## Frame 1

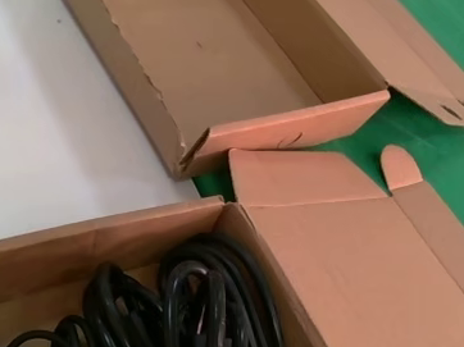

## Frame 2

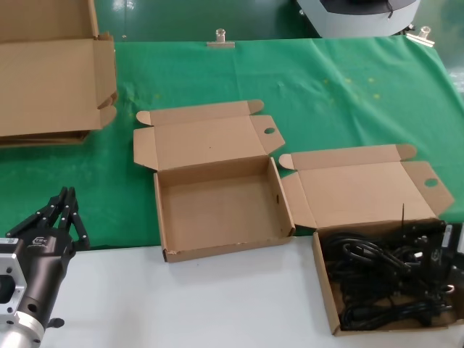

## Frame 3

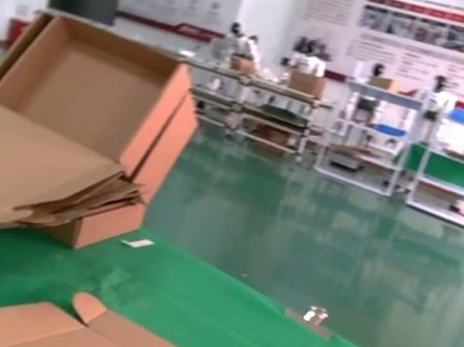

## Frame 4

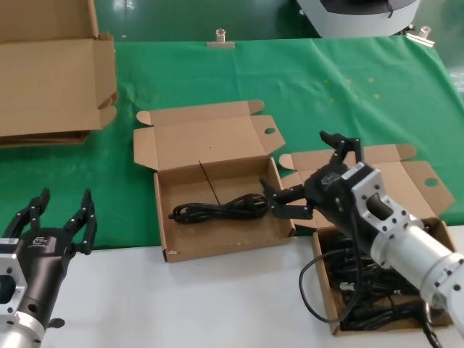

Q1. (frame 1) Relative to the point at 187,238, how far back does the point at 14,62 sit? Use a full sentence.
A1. Subtracting the depth of the point at 187,238 from that of the point at 14,62 gives 0.081 m.

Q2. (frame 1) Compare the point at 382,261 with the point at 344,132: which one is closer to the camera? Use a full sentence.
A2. In the comparison between the point at 382,261 and the point at 344,132, the closer to the camera is the point at 382,261.

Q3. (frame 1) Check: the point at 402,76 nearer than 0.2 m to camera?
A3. No.

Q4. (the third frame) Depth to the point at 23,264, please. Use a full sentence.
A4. In camera coordinates, the point at 23,264 has a depth of 0.635 m.

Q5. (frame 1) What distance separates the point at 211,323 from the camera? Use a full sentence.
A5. The distance between the lens and the point at 211,323 is 0.204 m.

